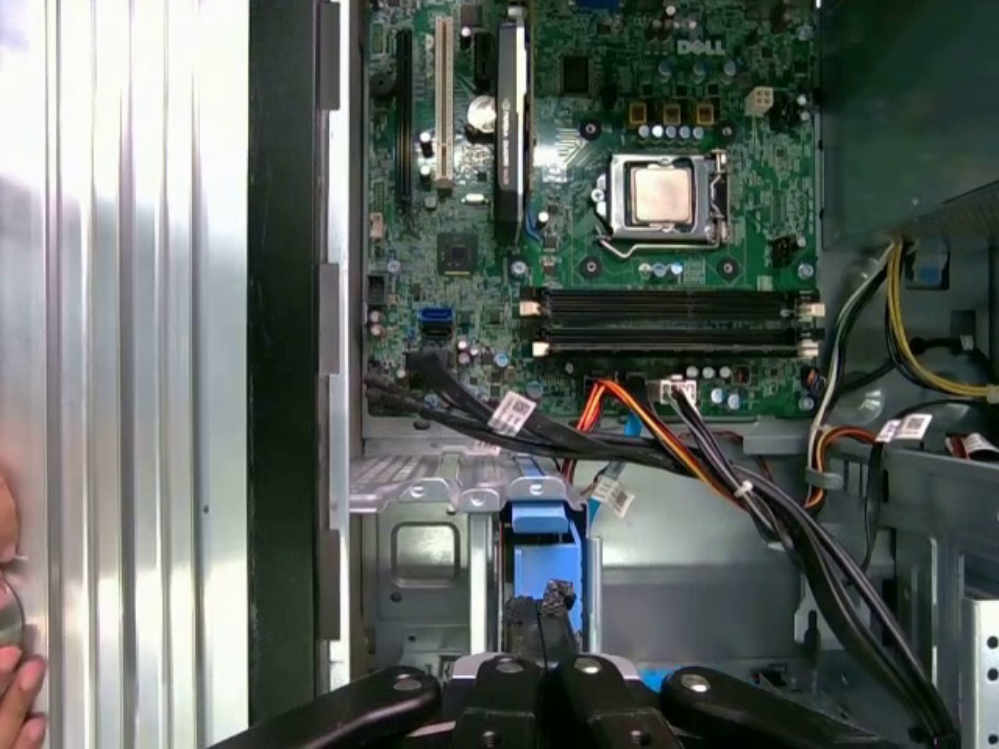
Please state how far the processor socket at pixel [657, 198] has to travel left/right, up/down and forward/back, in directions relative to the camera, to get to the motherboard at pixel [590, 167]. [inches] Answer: Left by 1.4 in / up by 0.7 in / forward by 0.1 in.
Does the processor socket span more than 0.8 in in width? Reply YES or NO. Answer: YES.
